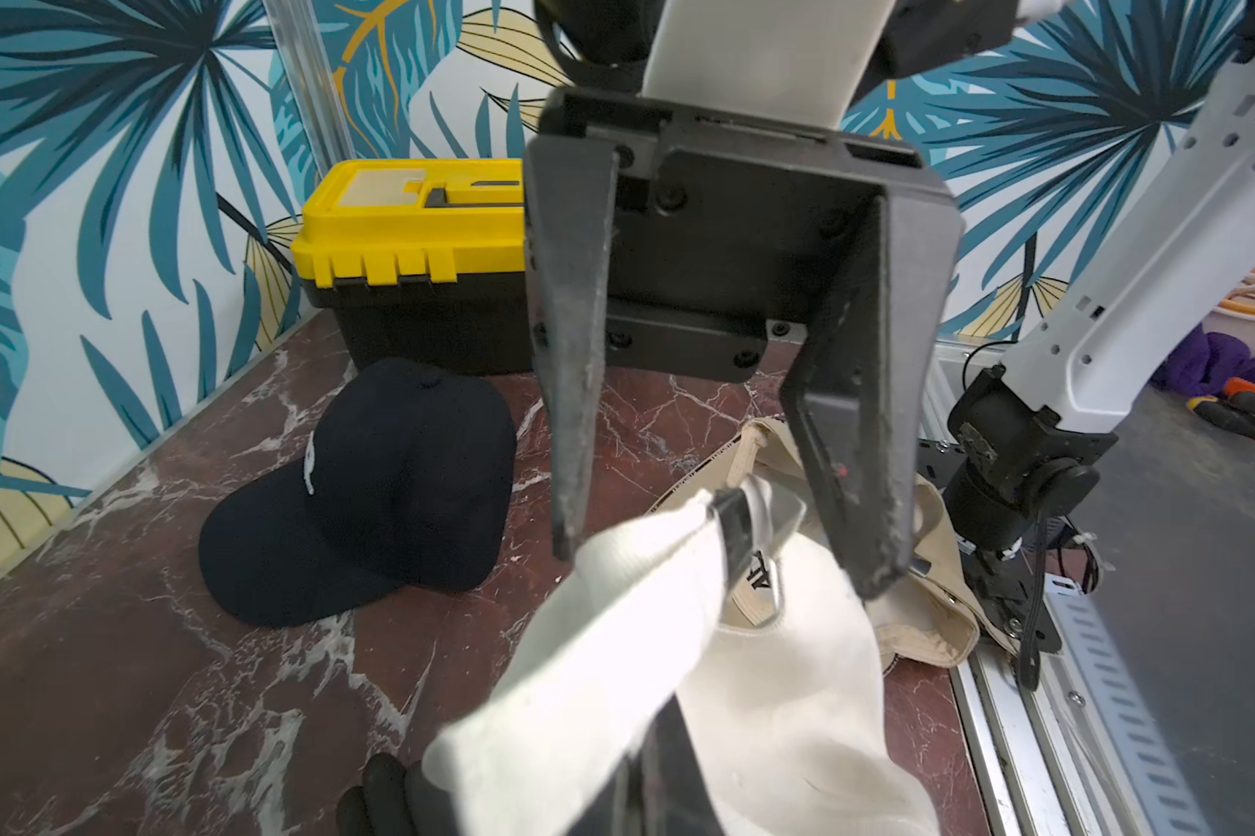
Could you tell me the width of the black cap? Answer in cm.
Around 14.9 cm across.
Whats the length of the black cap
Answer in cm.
Best guess, 24.6 cm.
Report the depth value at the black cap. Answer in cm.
About 34.1 cm from the camera.
